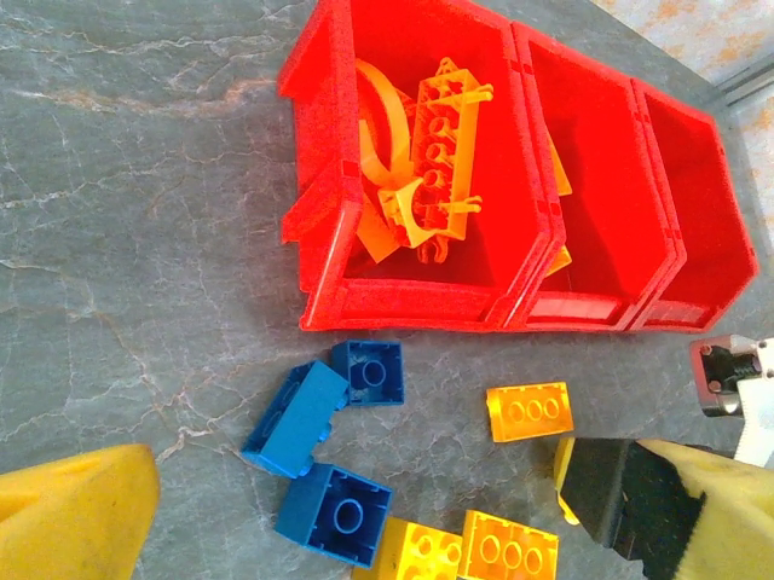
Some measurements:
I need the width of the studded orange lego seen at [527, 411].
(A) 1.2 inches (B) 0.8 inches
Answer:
A
